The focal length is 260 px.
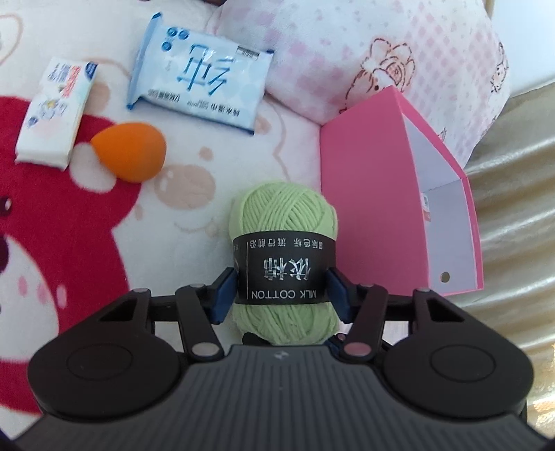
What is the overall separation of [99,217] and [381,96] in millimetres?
262

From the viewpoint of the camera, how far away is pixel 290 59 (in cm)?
21.7

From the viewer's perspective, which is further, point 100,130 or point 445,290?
point 445,290

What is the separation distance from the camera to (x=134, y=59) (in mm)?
164

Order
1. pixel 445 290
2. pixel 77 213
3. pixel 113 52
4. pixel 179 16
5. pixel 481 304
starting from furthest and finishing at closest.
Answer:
1. pixel 481 304
2. pixel 445 290
3. pixel 179 16
4. pixel 113 52
5. pixel 77 213

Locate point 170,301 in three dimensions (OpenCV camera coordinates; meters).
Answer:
(-0.043, 0.034, 0.091)

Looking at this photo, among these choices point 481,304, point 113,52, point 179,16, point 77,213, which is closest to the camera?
point 77,213

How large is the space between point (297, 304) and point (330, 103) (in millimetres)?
228

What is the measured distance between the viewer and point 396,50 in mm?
247

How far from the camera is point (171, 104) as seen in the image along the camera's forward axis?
17.4cm

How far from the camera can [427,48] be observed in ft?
0.850

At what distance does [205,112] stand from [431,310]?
201mm

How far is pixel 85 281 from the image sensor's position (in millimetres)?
120

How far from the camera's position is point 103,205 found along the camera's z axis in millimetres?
140

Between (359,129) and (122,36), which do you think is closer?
(122,36)

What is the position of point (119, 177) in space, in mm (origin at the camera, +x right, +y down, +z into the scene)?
(-109, -25, 151)

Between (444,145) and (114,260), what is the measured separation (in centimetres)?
39.2

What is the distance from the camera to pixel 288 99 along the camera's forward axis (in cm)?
25.2

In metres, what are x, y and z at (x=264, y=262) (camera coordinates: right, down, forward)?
(-0.008, 0.025, 0.134)

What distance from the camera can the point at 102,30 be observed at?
0.142 meters

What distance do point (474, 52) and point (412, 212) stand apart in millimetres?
368

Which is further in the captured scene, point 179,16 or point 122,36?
point 179,16

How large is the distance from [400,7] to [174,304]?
354mm
